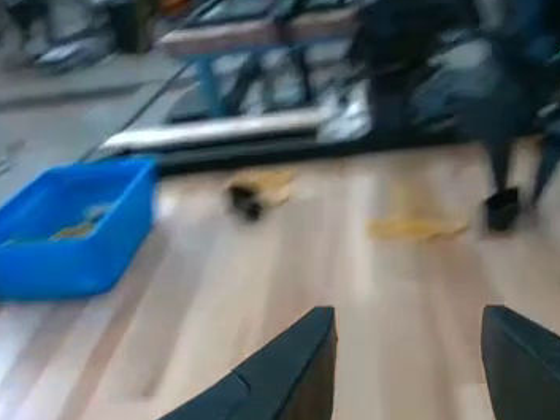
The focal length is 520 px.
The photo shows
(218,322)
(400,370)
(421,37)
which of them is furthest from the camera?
(421,37)

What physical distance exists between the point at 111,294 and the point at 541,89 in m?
0.357

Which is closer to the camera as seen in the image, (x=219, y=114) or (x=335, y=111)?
(x=335, y=111)

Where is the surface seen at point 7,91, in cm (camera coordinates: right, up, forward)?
(-241.0, 105.8, 515.6)

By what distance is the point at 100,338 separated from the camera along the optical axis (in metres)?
0.385

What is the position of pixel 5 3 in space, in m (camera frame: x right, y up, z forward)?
(-2.537, 1.932, 5.454)

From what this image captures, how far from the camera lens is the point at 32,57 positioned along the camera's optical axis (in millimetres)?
5618

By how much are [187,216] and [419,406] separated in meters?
0.324

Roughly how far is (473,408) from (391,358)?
6.0cm

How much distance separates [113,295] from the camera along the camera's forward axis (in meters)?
0.430

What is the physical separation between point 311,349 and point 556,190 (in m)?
0.430

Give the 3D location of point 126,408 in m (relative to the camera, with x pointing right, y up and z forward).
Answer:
(-0.091, -0.119, 0.319)

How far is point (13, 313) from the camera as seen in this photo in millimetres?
438

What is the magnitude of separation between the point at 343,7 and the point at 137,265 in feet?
4.232

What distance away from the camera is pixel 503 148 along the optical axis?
1.322 ft

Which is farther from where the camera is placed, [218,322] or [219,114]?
[219,114]

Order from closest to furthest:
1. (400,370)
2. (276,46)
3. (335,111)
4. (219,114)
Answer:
(400,370), (335,111), (276,46), (219,114)

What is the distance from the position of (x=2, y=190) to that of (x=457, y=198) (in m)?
3.196

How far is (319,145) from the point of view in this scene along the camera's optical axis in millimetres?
586

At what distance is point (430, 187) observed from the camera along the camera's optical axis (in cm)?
48.4

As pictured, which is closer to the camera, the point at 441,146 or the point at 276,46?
the point at 441,146

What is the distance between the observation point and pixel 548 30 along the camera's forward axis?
333 millimetres

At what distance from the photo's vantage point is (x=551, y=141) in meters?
0.364
